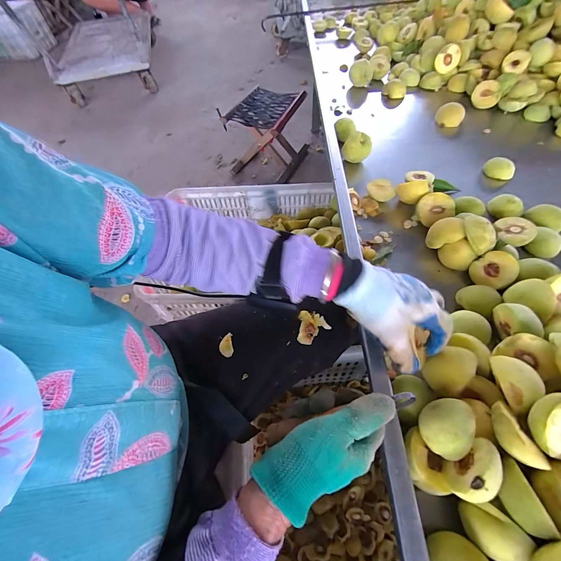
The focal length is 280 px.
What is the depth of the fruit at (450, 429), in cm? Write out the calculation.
Opposite edges: (448, 398), (448, 461)
Physical size ~ 6.2 cm
Size in pixels = 461 - 398 = 63 px
Distance from the camera = focal length * physical size / size in pixels = 280 * 6.2 / 63 = 27.6 cm
